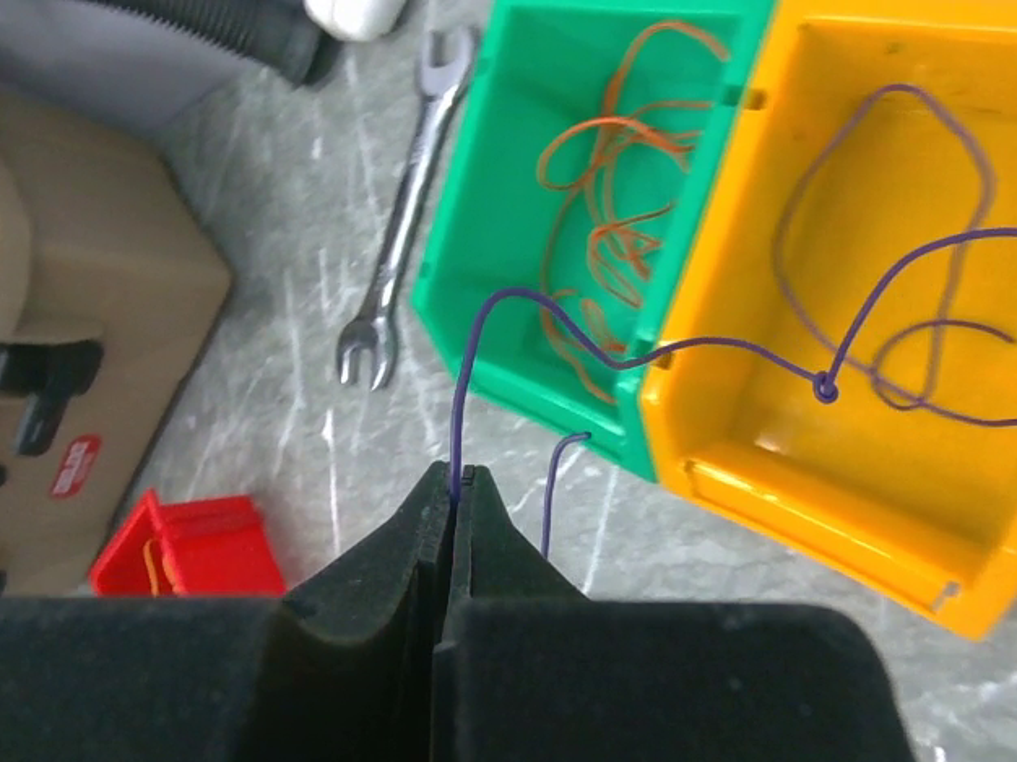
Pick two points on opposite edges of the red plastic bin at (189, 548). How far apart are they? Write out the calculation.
Physical span ≈ 11.0 cm
Edge pixels: (109, 543), (267, 543)
Span in pixels = 267 − 109 = 158 px
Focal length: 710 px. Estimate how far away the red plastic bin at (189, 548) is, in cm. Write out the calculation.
Distance from the camera = focal length × physical span ÷ span in pixels = 710 × 11.0 ÷ 158 = 49.4 cm
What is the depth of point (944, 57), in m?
0.208
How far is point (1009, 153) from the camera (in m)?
0.245
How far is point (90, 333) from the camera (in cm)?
46.8
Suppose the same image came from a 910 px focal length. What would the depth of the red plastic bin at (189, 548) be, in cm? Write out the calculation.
Distance from the camera = focal length × physical span ÷ span in pixels = 910 × 11.0 ÷ 158 = 63.4 cm
